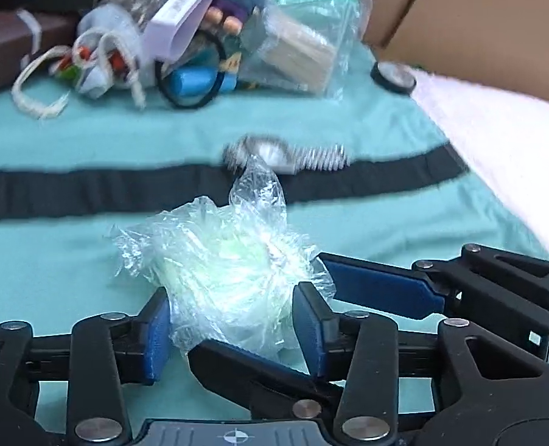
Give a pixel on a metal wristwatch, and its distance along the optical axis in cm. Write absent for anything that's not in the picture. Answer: column 287, row 156, 25.9 cm
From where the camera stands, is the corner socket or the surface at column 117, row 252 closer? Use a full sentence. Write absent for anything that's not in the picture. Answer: absent
